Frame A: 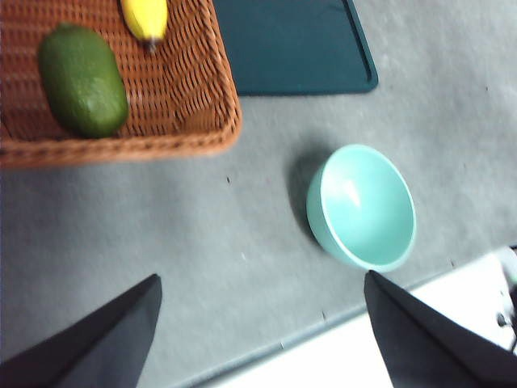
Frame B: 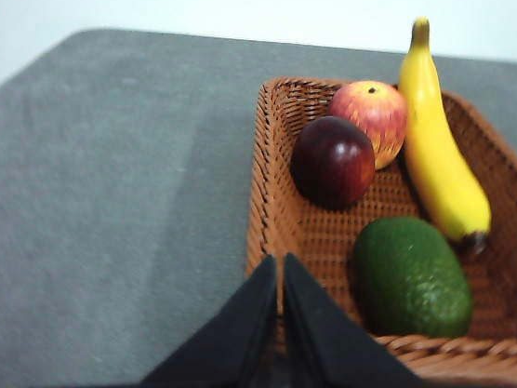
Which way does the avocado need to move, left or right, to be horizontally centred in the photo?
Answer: Left.
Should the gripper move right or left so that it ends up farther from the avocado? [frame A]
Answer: Right.
